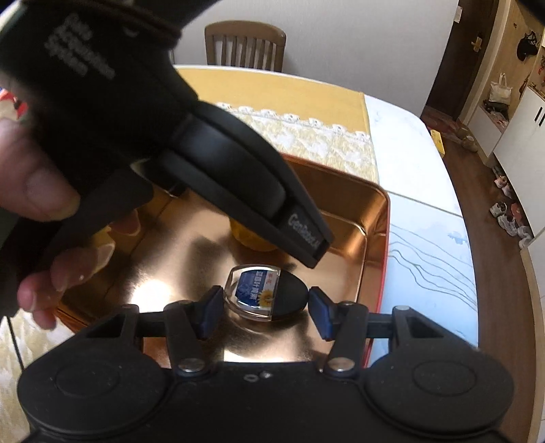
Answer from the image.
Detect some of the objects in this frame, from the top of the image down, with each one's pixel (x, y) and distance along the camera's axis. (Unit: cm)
1. wooden chair: [258, 45], 87.4 cm
2. yellow tablecloth: [331, 104], 37.4 cm
3. yellow box: [436, 136], 119.5 cm
4. copper metal tray: [185, 246], 20.6 cm

